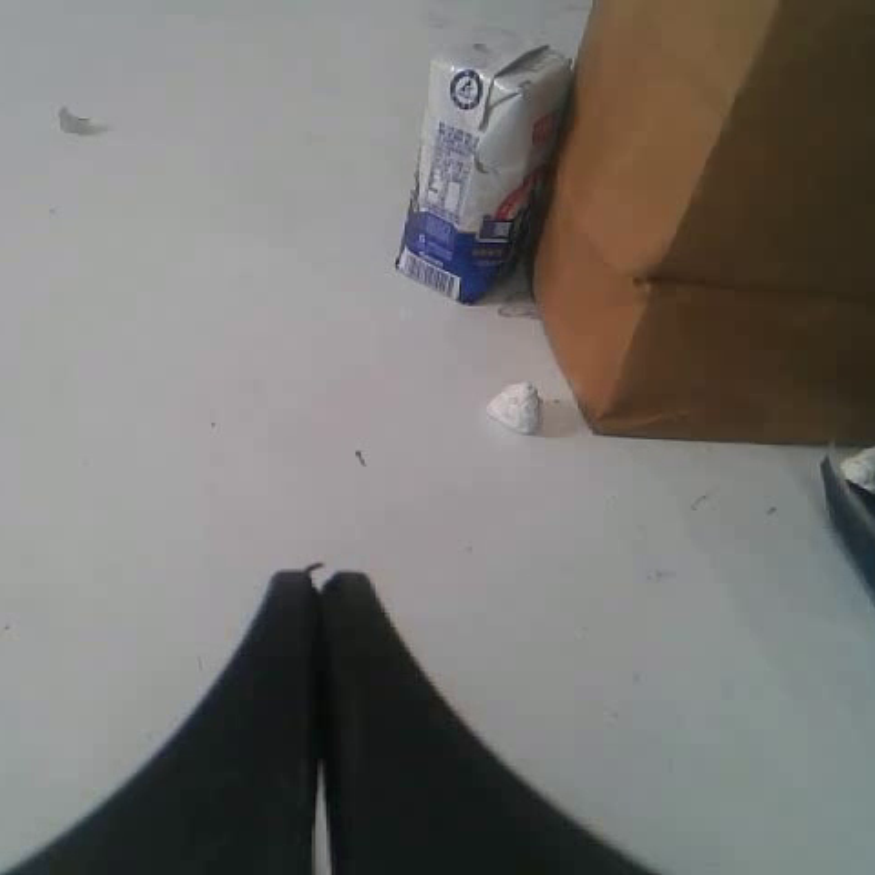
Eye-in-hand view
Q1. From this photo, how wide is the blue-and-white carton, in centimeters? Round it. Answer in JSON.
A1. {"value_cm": 5}

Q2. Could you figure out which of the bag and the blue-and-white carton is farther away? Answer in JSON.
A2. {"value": "blue-and-white carton"}

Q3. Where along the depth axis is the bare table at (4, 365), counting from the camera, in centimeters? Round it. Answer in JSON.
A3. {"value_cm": 35}

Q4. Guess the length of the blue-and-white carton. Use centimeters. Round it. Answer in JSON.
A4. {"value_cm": 11}

